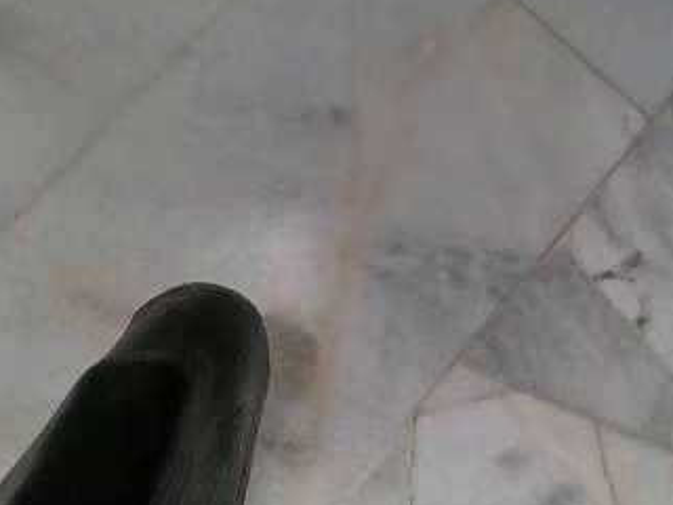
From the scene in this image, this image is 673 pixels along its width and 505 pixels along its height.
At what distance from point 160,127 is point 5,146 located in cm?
11.1

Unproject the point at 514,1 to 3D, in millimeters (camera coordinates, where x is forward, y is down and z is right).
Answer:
(690, -205, 146)

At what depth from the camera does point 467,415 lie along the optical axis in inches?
26.04

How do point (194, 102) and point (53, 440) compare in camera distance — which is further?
point (194, 102)

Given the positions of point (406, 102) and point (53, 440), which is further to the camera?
point (406, 102)

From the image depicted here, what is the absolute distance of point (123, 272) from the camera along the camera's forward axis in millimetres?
646

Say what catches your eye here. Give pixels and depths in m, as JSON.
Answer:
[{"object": "pale tiled floor", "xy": [22, 30], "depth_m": 0.652}]

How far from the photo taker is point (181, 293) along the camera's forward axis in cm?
10.0

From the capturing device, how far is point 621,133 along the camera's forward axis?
692 millimetres

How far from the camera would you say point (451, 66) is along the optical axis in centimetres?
68.2

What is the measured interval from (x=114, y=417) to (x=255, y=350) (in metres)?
0.033

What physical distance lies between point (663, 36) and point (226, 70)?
36.4cm

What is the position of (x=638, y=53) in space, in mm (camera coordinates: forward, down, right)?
(698, -167, 253)

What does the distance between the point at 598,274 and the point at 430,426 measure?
0.184 m

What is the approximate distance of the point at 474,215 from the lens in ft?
2.213

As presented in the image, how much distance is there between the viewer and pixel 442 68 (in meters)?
0.681

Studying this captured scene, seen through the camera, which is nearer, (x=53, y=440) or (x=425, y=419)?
(x=53, y=440)

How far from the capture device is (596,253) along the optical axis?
682 millimetres
